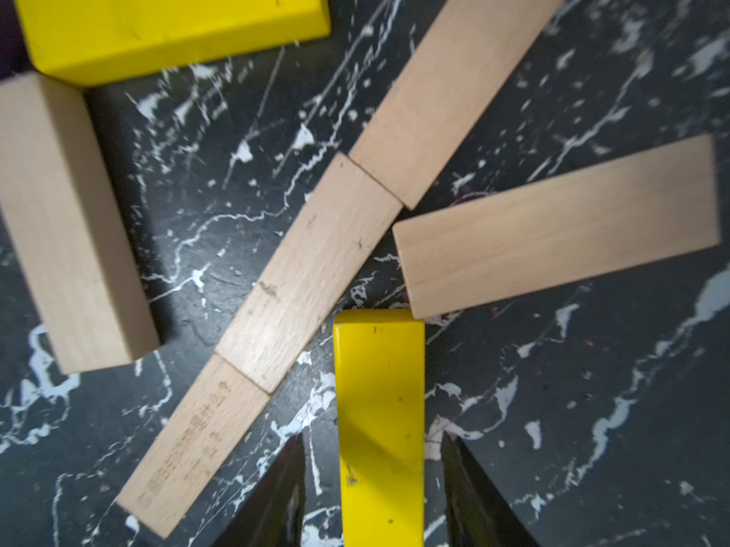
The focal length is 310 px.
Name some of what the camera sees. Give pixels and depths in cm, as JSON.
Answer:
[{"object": "yellow block", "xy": [379, 379], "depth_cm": 9.4}]

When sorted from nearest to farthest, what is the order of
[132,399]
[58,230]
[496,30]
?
[496,30]
[58,230]
[132,399]

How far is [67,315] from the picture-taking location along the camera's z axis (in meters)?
0.11

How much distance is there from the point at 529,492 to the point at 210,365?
12.9 centimetres

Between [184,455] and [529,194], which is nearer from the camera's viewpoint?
[529,194]

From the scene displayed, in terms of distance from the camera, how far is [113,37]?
93 mm

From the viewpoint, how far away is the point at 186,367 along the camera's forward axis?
0.411 feet

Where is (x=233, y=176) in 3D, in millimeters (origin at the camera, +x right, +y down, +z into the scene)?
(-46, -32, 111)

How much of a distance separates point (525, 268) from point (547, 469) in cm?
7.9

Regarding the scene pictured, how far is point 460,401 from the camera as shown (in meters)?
0.12

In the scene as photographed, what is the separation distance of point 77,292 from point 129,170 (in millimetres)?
44

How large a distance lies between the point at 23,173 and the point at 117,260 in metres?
0.04

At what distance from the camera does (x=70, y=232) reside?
10.6cm

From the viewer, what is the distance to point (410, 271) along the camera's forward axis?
0.10 m

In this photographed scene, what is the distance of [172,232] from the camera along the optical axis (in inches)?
4.59

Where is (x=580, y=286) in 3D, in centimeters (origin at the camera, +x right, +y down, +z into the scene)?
(7.5, 0.4, 10.4)

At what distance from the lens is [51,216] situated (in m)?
0.11

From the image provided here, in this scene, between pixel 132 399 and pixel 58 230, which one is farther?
pixel 132 399
